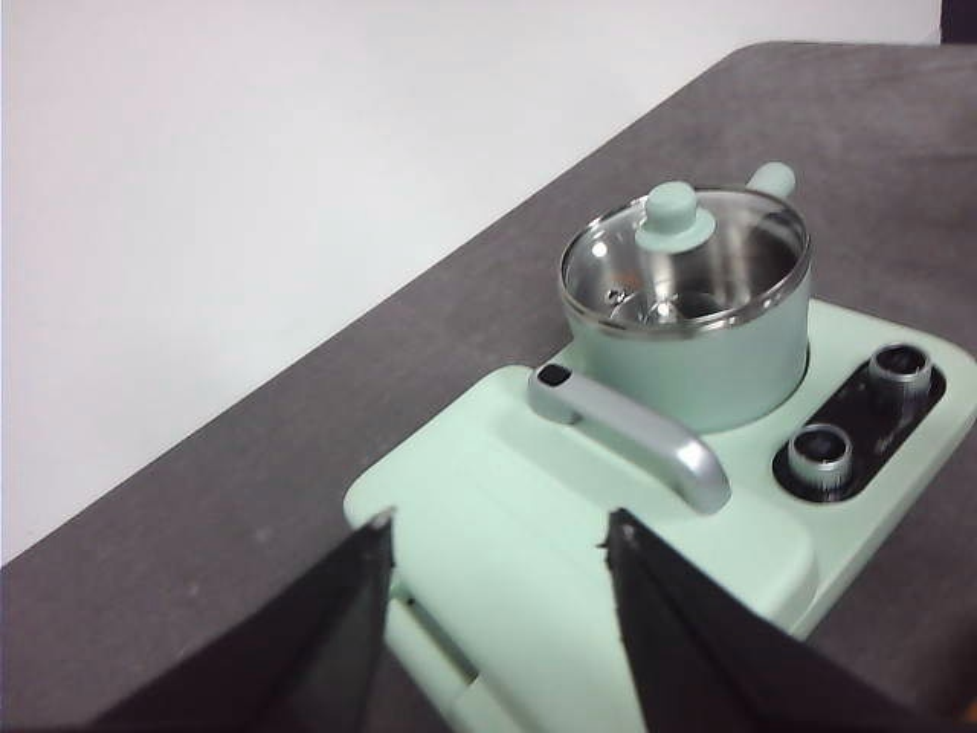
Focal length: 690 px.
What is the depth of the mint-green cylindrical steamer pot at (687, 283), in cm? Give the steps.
Physical span ≈ 15.6 cm
Opposite edges: (665, 183), (724, 428)
Span in pixels = √((724 − 665)² + (428 − 183)²) = 252 px
Depth = focal length × physical span / span in pixels = 690 × 15.6 / 252 = 42.7 cm
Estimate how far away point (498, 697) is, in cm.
33.3
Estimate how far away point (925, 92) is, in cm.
79.6
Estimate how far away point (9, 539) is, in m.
0.644
